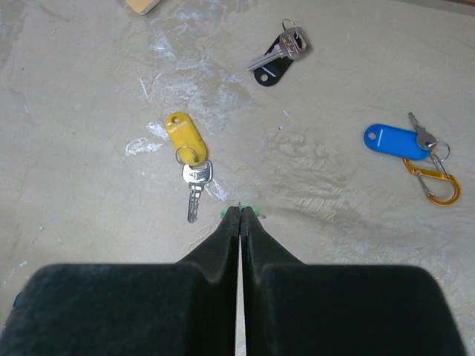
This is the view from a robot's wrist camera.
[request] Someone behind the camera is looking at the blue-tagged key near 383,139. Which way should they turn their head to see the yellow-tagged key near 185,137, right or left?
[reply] left
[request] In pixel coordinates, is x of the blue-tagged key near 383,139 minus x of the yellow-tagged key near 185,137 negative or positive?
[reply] positive
